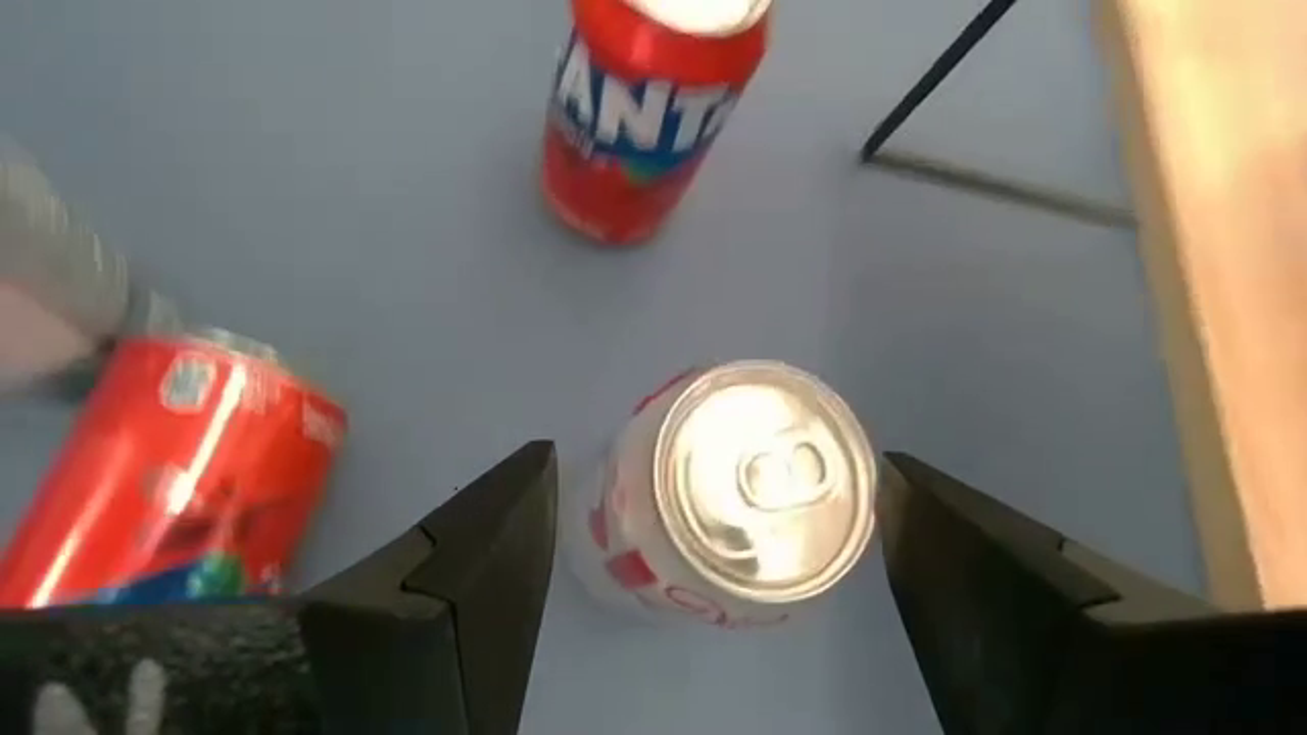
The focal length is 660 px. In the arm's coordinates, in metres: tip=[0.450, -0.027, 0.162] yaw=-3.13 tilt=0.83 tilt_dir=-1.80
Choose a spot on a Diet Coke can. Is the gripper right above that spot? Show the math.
Diet Coke can: pixel (719, 529)
Spot straight below the gripper: (681, 518)
Error right in the image ≈ 0.008 m
Error up in the image ≈ -0.002 m
Image right, in the arm's axes = (cos(yaw), sin(yaw)) = (cos(-3.13), sin(-3.13)) = (-1.000, -0.012)
Image up, in the arm's axes = (-sin(yaw), cos(yaw)) = (0.012, -1.000)
Move = error right · image right + error up · image up = 0.008 · (-1.000, -0.012) + (-0.002) · (0.012, -1.000) = (-0.008, 0.002) m
New position = tip + move = (0.450, -0.027) + (-0.008, 0.002) = (0.442, -0.025) m
Distance to move = √((-0.008)² + 0.002²) = 0.008 m
Lined up (within 0.02 m)? 0.008 < 0.02, so yes
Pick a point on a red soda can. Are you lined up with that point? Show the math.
Red soda can: pixel (174, 503)
Spot straight below the gripper: (681, 518)
Error right in the image ≈ -0.115 m
Error up in the image ≈ 0.010 m
Image right, in the arm's axes = (cos(yaw), sin(yaw)) = (cos(-3.13), sin(-3.13)) = (-1.000, -0.012)
Image up, in the arm's axes = (-sin(yaw), cos(yaw)) = (0.012, -1.000)
Move = error right · image right + error up · image up = -0.115 · (-1.000, -0.012) + 0.010 · (0.012, -1.000) = (0.115, -0.009) m
New position = tip + move = (0.450, -0.027) + (0.115, -0.009) = (0.565, -0.036) m
Distance to move = √(0.115² + (-0.009)²) = 0.115 m
Lined up (within 0.02 m)? 0.115 ≥ 0.02, so no
